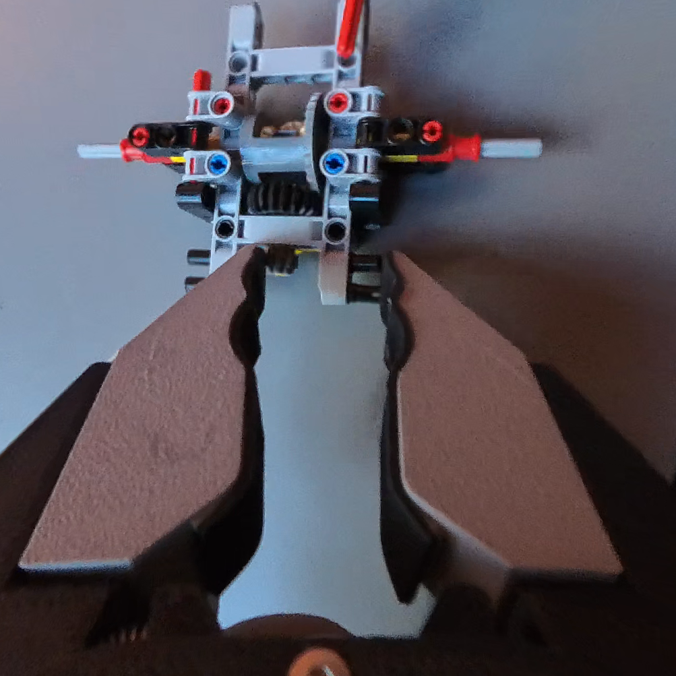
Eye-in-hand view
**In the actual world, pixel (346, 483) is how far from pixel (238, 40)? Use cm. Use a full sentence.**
Taking depth into account, pixel (346, 483) and pixel (238, 40) are 13.1 centimetres apart.

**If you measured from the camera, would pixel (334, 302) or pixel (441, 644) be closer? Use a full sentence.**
Looking at pixel (334, 302) and pixel (441, 644), the camera sits closer to pixel (441, 644).

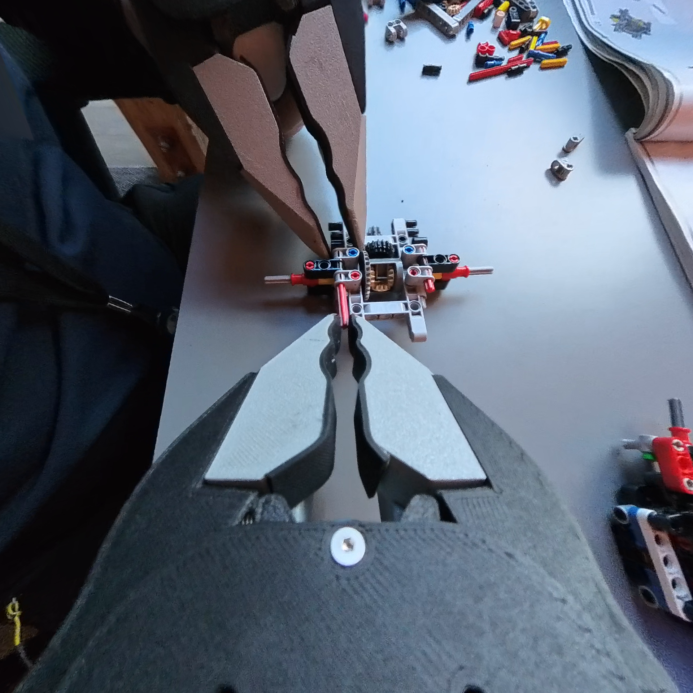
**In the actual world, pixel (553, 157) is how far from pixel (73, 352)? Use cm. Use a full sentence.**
Taking depth into account, pixel (553, 157) and pixel (73, 352) are 36.0 centimetres apart.

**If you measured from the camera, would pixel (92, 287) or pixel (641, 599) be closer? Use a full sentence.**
Looking at pixel (92, 287) and pixel (641, 599), the camera sits closer to pixel (641, 599).

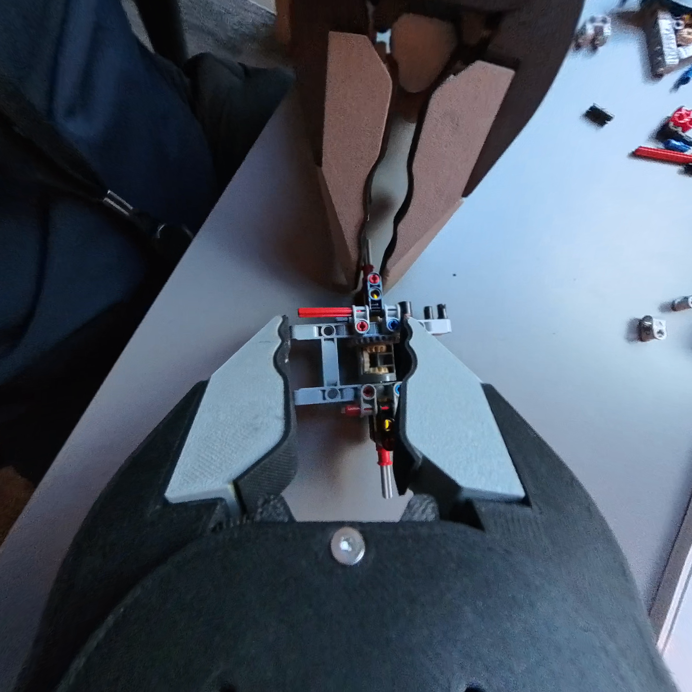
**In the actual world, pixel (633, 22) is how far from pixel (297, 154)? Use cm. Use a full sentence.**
Taking depth into account, pixel (633, 22) and pixel (297, 154) are 25.7 centimetres apart.

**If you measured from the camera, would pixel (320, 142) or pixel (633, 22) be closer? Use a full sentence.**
Looking at pixel (320, 142) and pixel (633, 22), the camera sits closer to pixel (320, 142).

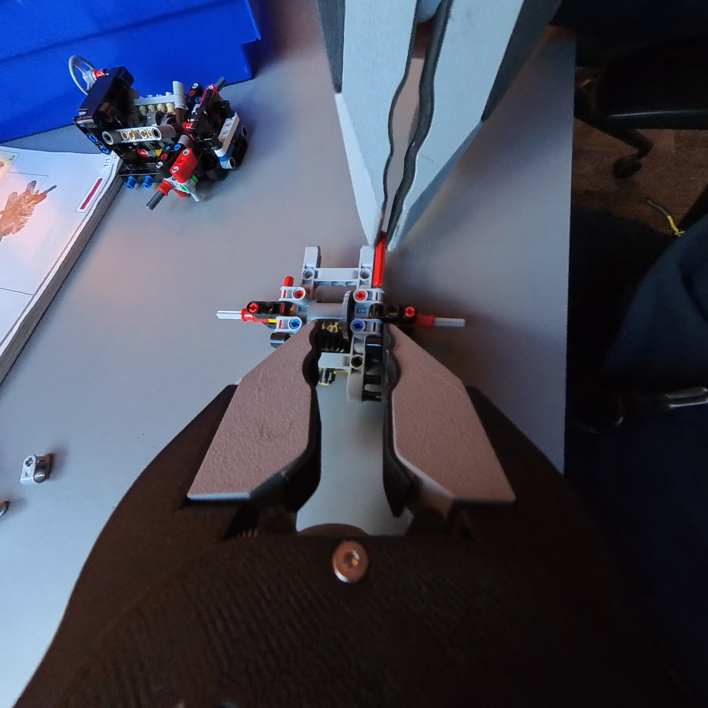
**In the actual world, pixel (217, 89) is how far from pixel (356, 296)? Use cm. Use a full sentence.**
Taking depth into account, pixel (217, 89) and pixel (356, 296) are 23.2 centimetres apart.

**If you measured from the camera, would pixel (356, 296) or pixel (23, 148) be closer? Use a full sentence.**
Looking at pixel (356, 296) and pixel (23, 148), the camera sits closer to pixel (356, 296).

